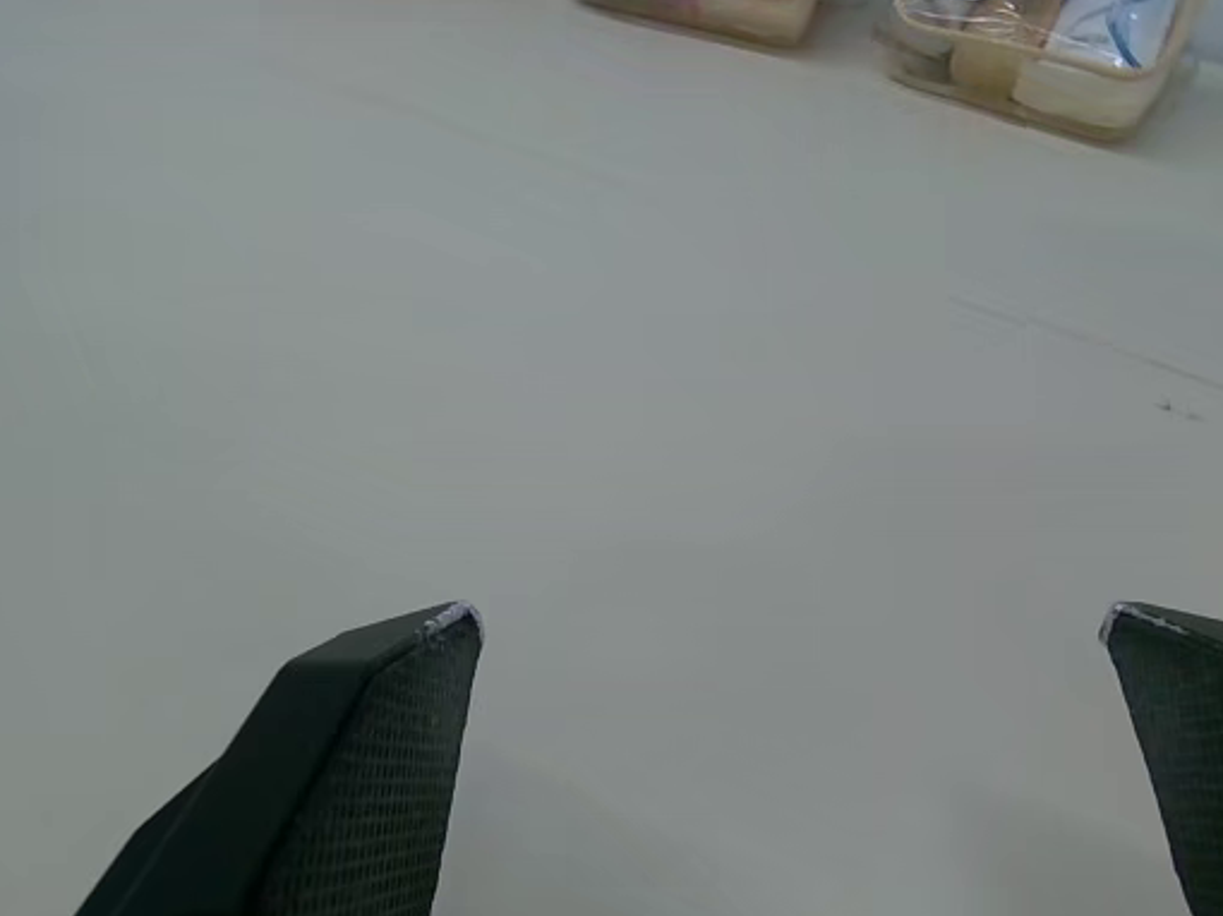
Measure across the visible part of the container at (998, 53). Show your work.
Real span ≈ 13.2 cm
Opposite edges: (886, 53), (1183, 53)
Span in pixels = 1183 − 886 = 297 px
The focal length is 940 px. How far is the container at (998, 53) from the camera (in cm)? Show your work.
Depth = focal length × real span ÷ span in pixels = 940 × 13.2 ÷ 297 = 41.8 cm
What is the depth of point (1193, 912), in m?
0.085
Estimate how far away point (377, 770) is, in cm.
7.3
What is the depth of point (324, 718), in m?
0.068
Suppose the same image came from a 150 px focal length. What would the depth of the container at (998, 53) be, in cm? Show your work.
Depth = focal length × real span ÷ span in pixels = 150 × 13.2 ÷ 297 = 6.7 cm
